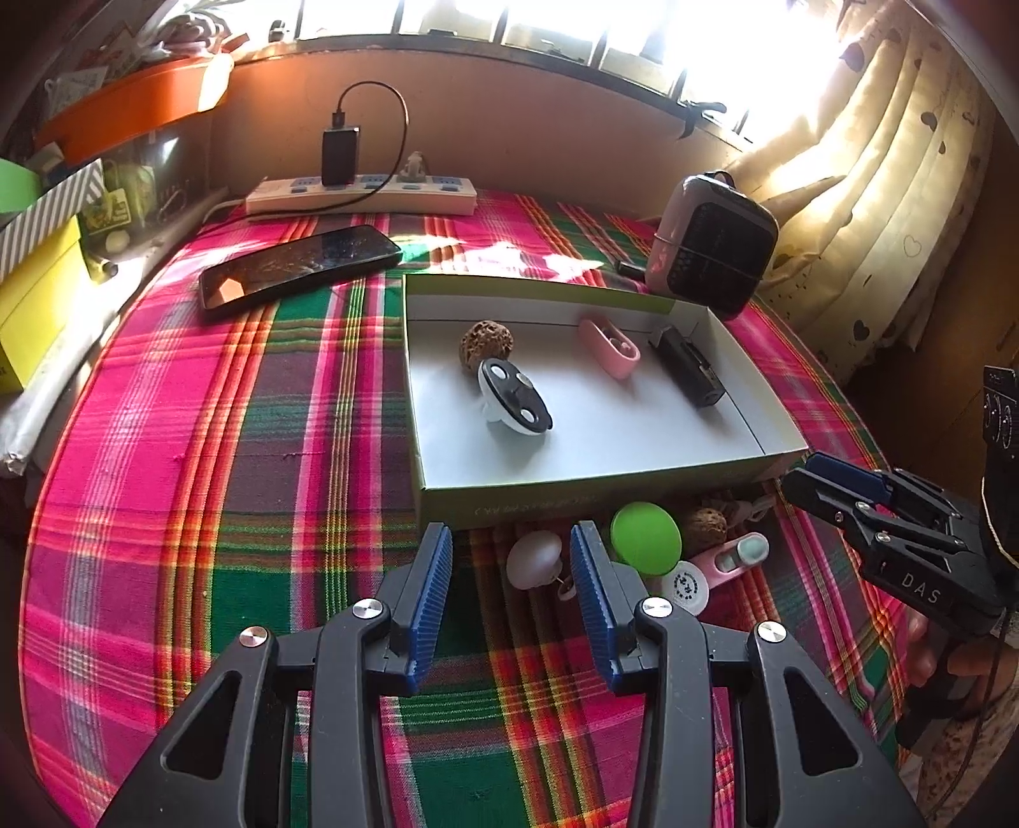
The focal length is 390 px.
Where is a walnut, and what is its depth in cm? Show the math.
Pixel: (486, 340)
Opposite edges: (459, 355), (509, 332)
Apparent span = sqrt((509 - 459)^2 + (355 - 332)^2) = 55 px
Physical span ≈ 3.0 cm
Depth = focal length * physical span / apparent span = 390 * 3.0 / 55 = 21.3 cm
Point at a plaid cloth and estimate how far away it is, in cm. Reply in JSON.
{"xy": [228, 484], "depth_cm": 14.6}
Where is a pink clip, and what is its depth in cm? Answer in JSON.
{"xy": [610, 346], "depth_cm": 24.0}
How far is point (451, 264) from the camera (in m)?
0.297
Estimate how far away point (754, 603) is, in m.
0.167
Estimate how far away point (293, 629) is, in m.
0.119
